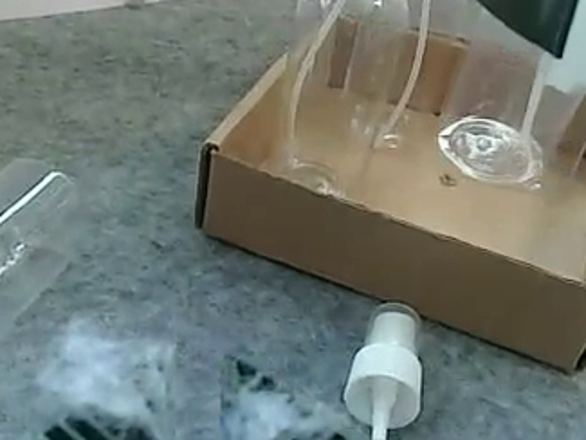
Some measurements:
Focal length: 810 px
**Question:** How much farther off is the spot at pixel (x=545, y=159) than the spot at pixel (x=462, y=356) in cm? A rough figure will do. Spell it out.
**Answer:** nine centimetres

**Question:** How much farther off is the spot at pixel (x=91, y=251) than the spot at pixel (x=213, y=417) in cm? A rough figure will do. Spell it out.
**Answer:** five centimetres

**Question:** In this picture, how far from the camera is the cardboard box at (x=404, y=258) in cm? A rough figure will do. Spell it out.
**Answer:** twenty-nine centimetres

